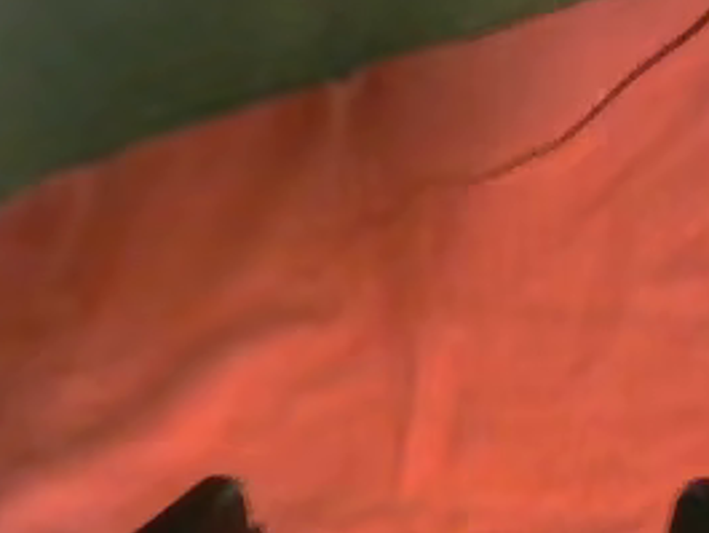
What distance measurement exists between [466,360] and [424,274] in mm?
25

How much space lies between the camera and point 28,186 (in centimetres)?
29.5

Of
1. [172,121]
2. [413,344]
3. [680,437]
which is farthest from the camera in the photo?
[172,121]

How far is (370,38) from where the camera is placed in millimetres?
238

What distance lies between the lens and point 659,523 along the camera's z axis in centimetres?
19.6

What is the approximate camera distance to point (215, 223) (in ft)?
0.847

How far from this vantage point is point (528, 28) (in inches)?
8.60

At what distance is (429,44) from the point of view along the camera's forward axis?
23.0 centimetres

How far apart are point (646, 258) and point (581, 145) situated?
32 millimetres

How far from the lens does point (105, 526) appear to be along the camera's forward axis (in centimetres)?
27.3

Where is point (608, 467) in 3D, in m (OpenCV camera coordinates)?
(0.062, 0.049, 0.202)

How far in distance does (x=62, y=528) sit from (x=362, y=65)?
6.73 inches

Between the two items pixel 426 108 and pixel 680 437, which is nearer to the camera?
pixel 680 437

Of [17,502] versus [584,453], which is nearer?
[584,453]

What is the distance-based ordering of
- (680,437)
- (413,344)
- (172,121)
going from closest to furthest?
(680,437)
(413,344)
(172,121)

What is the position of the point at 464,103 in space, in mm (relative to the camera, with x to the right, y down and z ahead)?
(29, -42, 225)

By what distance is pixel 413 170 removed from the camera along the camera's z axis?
231 millimetres

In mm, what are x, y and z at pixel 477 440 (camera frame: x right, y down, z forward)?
(32, 44, 218)

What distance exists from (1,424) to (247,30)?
0.489 ft

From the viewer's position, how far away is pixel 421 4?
0.232 m

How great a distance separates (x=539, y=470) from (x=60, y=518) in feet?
0.517

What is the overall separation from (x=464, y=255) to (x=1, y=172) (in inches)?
6.48
